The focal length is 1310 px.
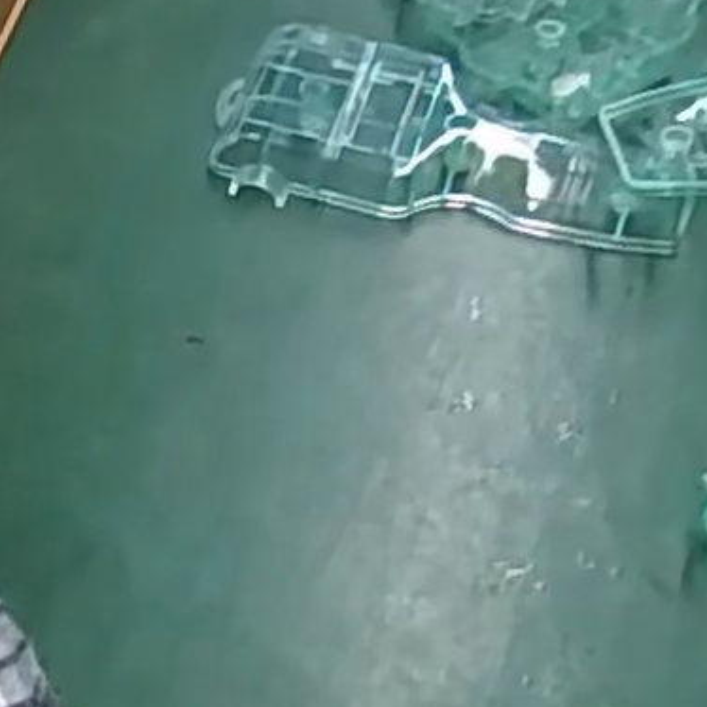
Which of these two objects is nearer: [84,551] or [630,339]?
[84,551]

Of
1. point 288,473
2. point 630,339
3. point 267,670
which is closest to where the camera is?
point 267,670

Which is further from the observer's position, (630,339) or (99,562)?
(630,339)

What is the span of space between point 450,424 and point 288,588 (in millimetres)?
60

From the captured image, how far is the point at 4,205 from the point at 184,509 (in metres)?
0.11

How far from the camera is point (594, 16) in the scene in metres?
0.40

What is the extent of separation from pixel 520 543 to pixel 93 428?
0.10m

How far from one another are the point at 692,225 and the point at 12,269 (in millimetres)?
178

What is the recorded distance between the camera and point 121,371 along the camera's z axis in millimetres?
314

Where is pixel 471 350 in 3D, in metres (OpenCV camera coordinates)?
(0.029, 0.000, 0.331)

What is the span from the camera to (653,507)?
312mm

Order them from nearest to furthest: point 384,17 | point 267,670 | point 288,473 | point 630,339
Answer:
1. point 267,670
2. point 288,473
3. point 630,339
4. point 384,17

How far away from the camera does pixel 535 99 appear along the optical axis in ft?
1.19

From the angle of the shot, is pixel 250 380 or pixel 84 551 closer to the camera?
pixel 84 551

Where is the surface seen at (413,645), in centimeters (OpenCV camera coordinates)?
(1.3, 6.3, 28.3)

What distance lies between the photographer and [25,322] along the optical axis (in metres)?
0.32

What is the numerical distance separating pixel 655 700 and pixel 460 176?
147 millimetres

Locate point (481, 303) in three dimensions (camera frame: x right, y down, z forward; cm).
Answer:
(3.2, -1.2, 33.9)

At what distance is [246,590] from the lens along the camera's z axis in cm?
28.5

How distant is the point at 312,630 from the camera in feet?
0.93

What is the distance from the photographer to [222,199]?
13.90 inches

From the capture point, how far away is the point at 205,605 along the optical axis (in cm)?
28.2

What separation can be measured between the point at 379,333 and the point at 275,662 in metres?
0.09
